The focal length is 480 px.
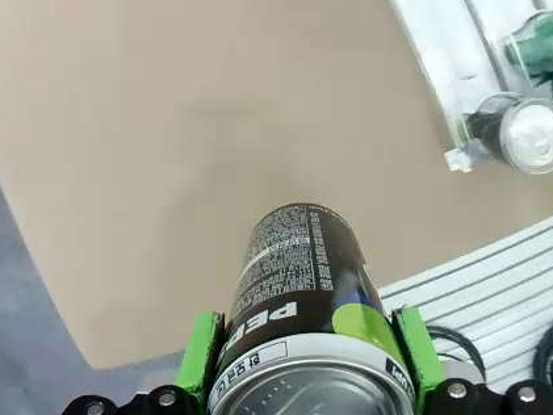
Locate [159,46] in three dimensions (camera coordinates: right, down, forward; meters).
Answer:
(-0.118, -0.165, 0.458)

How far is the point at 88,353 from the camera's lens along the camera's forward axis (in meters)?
0.55

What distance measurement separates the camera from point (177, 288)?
0.52m

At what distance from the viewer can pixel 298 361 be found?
0.331ft

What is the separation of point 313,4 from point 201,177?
20.8cm

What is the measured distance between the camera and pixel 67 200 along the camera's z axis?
50.7cm

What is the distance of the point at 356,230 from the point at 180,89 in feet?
0.75

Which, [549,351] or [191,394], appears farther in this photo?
[549,351]

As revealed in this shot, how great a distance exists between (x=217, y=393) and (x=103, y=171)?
0.43 metres

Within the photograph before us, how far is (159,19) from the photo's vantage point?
45.1 centimetres

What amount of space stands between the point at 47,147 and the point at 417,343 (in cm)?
48.8

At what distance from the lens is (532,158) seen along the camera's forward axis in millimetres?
306

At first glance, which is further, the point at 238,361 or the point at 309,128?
the point at 309,128

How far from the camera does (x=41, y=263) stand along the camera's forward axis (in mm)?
529

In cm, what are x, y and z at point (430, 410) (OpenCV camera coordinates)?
(3.5, 4.6, 9.7)

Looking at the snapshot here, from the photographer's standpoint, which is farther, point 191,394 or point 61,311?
point 61,311

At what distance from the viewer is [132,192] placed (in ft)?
1.63

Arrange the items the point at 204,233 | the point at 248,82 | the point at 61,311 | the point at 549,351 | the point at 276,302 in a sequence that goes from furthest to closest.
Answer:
1. the point at 549,351
2. the point at 61,311
3. the point at 204,233
4. the point at 248,82
5. the point at 276,302

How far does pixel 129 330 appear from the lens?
0.54 meters

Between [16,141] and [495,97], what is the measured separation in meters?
0.51

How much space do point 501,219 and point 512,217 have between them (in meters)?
0.01

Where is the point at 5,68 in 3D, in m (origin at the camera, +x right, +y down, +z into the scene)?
(-0.316, -0.162, 0.479)

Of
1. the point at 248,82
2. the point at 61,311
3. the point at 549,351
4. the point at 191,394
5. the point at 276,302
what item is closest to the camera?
the point at 191,394
